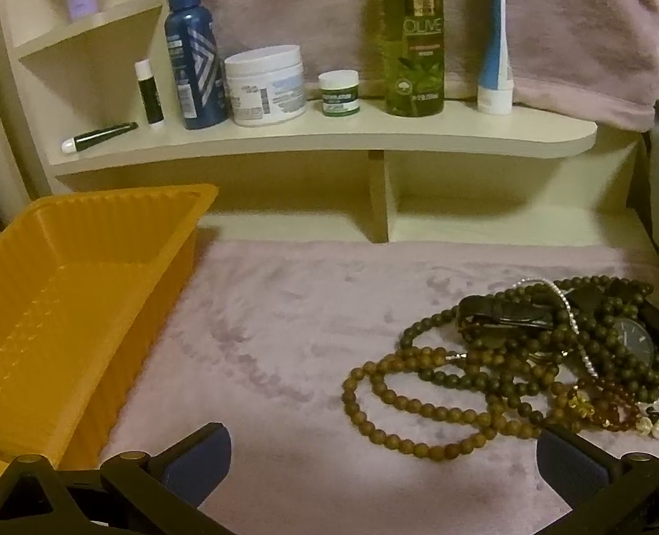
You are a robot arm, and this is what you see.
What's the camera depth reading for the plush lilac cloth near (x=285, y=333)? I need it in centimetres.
around 30.4 centimetres
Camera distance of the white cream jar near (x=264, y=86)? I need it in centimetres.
around 34.3 centimetres
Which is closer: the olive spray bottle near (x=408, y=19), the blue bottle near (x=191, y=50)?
the olive spray bottle
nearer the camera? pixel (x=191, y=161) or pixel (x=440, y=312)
pixel (x=440, y=312)
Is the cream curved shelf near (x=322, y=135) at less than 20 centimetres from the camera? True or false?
false
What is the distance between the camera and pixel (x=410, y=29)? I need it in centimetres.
around 30.1 centimetres
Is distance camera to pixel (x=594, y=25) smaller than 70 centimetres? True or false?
true
